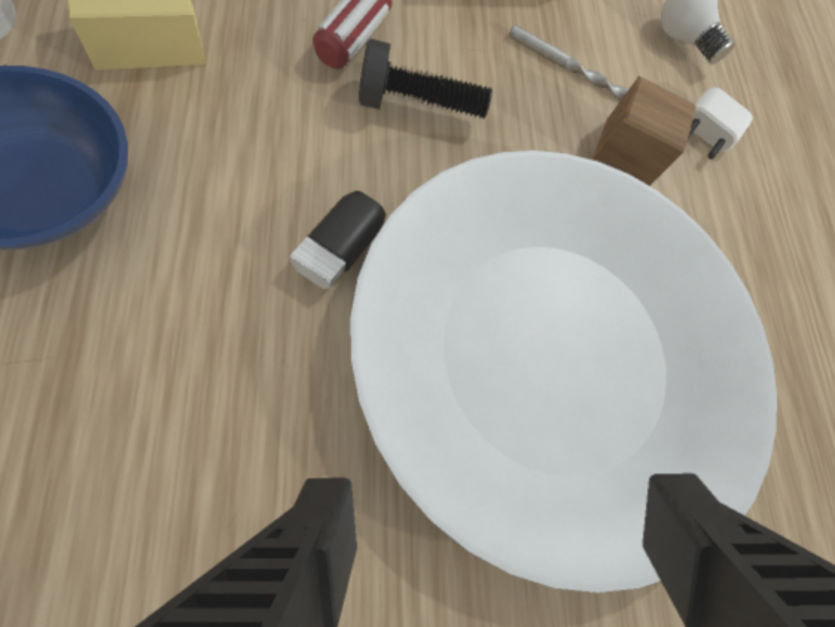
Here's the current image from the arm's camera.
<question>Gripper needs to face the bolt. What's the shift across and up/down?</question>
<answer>left by 2.7 centimeters / up by 11.9 centimeters</answer>
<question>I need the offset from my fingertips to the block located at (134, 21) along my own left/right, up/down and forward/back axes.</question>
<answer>left by 14.9 centimeters / up by 14.0 centimeters / forward by 14.8 centimeters</answer>
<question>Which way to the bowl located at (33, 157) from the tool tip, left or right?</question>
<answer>left</answer>
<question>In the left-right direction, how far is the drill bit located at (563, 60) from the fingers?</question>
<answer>right by 5.6 centimeters</answer>
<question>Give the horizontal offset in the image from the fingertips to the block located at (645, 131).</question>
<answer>right by 8.7 centimeters</answer>
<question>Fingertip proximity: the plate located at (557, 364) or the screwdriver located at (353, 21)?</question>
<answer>the plate</answer>
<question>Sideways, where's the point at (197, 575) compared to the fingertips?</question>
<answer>left by 10.1 centimeters</answer>
